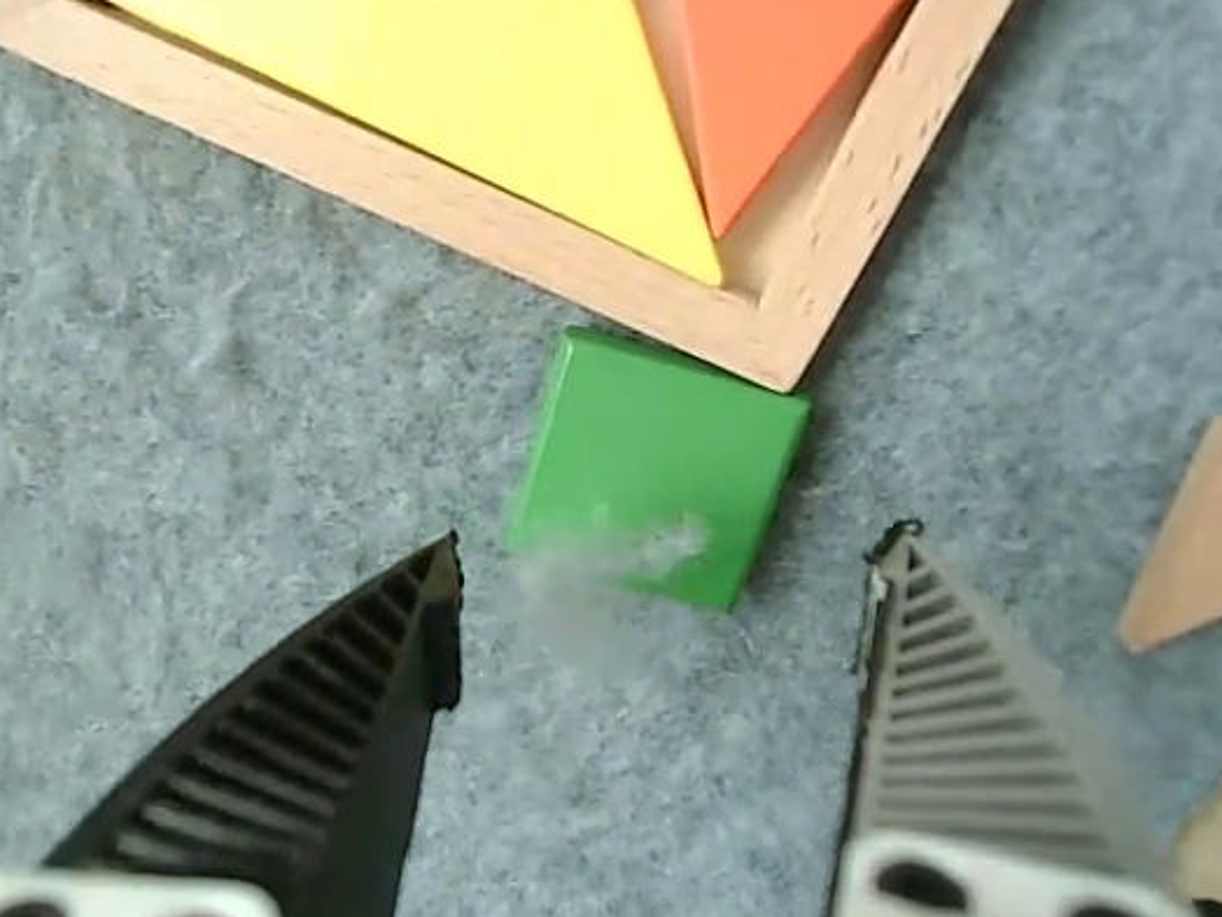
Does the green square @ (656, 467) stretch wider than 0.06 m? no
